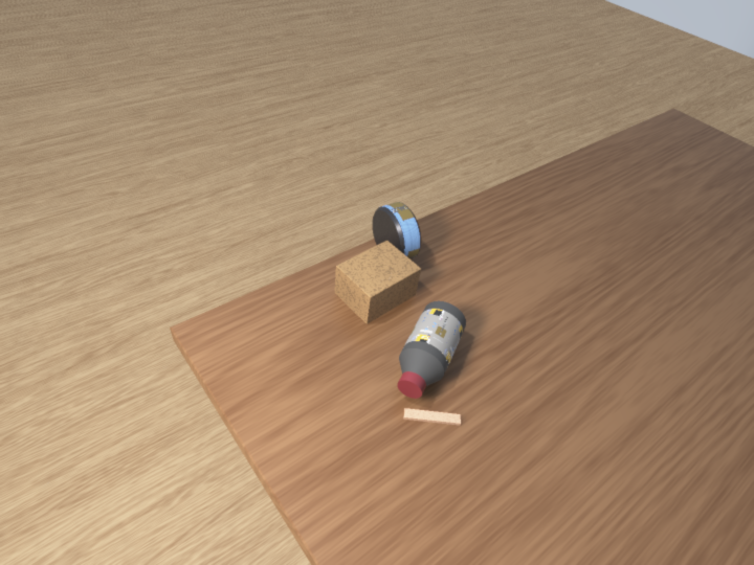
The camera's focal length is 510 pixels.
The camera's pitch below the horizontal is 45 degrees.
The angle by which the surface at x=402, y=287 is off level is 90 degrees.
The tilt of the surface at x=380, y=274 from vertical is 90 degrees.
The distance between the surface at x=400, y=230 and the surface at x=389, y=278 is 3in.
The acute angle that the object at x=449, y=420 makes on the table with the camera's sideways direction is 4 degrees.
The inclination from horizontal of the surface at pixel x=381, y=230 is 90 degrees.
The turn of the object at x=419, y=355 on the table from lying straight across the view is 65 degrees.
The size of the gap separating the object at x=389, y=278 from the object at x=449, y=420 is 5in.
